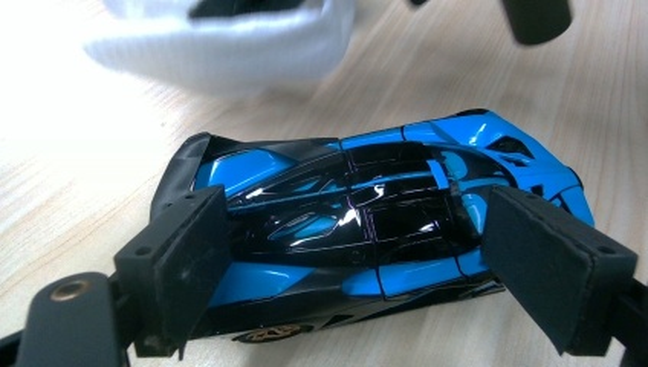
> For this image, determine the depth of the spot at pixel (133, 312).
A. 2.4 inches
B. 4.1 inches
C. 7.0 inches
A. 2.4 inches
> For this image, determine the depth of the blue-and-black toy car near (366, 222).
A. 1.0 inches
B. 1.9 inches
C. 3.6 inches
C. 3.6 inches
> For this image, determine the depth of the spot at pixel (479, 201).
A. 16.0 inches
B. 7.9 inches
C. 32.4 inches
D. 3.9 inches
D. 3.9 inches
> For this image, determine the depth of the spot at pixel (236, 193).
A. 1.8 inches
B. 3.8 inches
B. 3.8 inches
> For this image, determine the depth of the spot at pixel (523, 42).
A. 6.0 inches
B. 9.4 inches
A. 6.0 inches
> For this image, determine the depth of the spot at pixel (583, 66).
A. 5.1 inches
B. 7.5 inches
B. 7.5 inches
